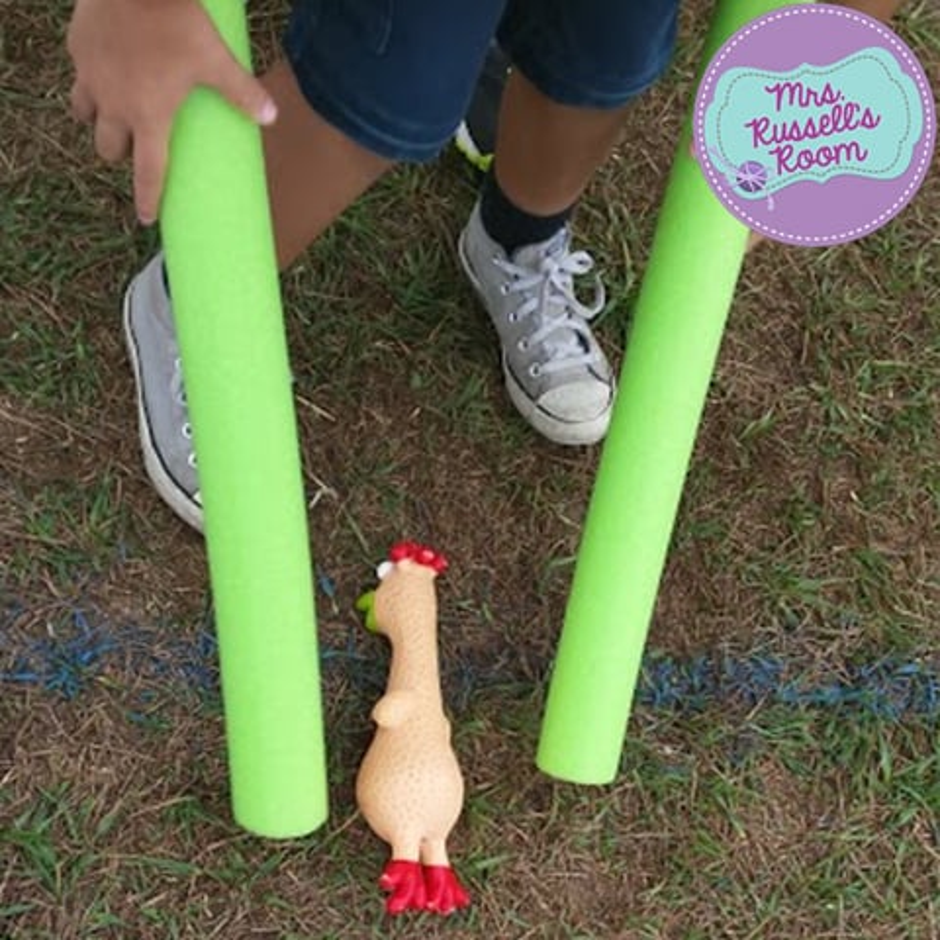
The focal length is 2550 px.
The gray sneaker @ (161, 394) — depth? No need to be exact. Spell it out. One hundred ninety-one centimetres
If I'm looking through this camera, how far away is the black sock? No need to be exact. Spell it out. One hundred ninety-seven centimetres
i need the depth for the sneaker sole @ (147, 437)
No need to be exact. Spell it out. One hundred ninety-one centimetres
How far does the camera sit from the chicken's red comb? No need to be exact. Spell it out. One hundred eighty-nine centimetres
